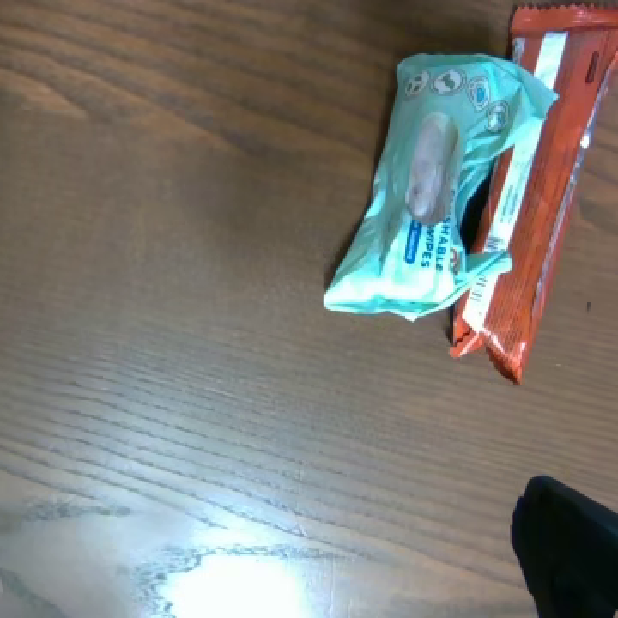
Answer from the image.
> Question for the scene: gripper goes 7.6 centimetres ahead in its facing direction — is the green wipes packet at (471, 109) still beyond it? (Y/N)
Y
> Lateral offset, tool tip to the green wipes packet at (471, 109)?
Right 92 millimetres
